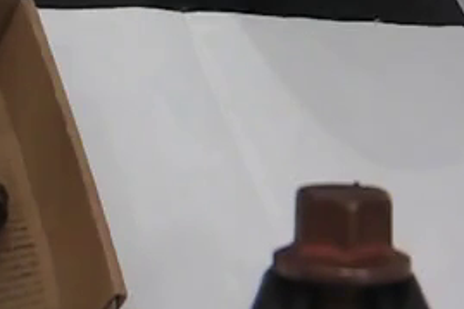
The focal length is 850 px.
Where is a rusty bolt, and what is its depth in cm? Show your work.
Pixel: (344, 220)
Endpoints: (343, 185), (343, 283)
Span in the image = 283 - 185 = 98 px
Actual span ~ 1.2 cm
Depth = focal length * actual span / span in the image = 850 * 1.2 / 98 = 10.4 cm
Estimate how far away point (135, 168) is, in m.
0.41
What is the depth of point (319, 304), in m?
0.10
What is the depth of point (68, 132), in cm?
35.2
